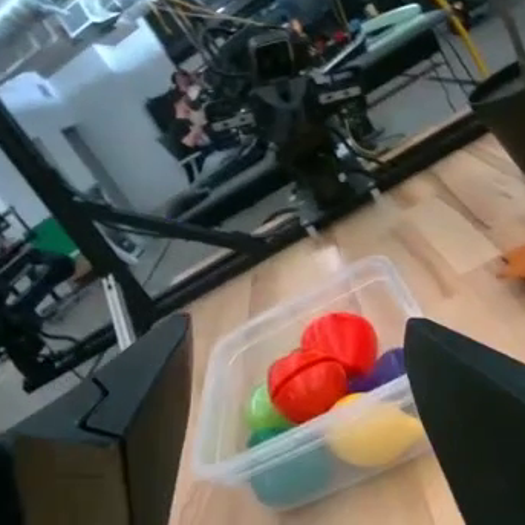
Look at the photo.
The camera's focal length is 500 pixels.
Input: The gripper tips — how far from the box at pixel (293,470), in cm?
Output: Approx. 21.6 cm
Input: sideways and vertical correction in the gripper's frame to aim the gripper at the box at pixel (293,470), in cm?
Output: Right 1.5 cm and down 16.8 cm
